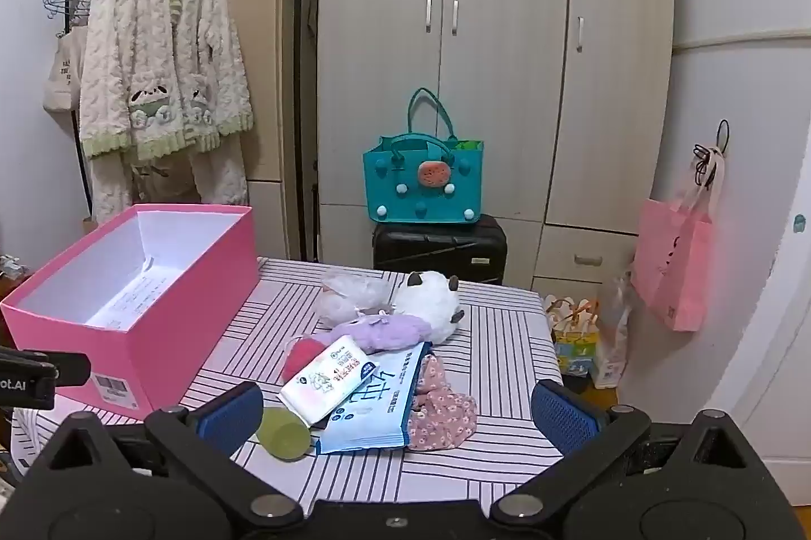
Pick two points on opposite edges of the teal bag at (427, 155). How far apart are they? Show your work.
True size: about 30.2 cm
Endpoints: (363, 154), (482, 156)
Apparent size = sqrt((482 - 363)^2 + (156 - 154)^2) = 119 px
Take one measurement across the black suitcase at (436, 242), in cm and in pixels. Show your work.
True size: about 35.6 cm
Endpoints: (373, 234), (507, 251)
Apparent size = sqrt((507 - 373)^2 + (251 - 234)^2) = 135 px
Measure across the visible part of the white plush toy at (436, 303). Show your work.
True size: about 7.2 cm
Endpoints: (407, 280), (458, 321)
Apparent size = sqrt((458 - 407)^2 + (321 - 280)^2) = 65 px
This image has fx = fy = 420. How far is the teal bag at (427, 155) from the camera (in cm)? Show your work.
Distance from the camera = focal length * true size / apparent size = 420 * 30.2 / 119 = 106.6 cm
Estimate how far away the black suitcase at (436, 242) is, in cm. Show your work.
Distance from the camera = focal length * true size / apparent size = 420 * 35.6 / 135 = 110.8 cm
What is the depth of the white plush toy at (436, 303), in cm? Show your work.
Distance from the camera = focal length * true size / apparent size = 420 * 7.2 / 65 = 46.5 cm
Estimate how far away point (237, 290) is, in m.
0.499
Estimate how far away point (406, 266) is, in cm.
111.6
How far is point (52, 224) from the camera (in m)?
1.175
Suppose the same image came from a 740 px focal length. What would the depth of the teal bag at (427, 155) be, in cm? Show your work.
Distance from the camera = focal length * true size / apparent size = 740 * 30.2 / 119 = 187.8 cm
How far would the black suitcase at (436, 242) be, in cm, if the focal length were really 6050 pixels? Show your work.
Distance from the camera = focal length * true size / apparent size = 6050 * 35.6 / 135 = 1595.4 cm
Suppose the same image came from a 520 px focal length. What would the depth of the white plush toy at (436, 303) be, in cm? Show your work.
Distance from the camera = focal length * true size / apparent size = 520 * 7.2 / 65 = 57.6 cm
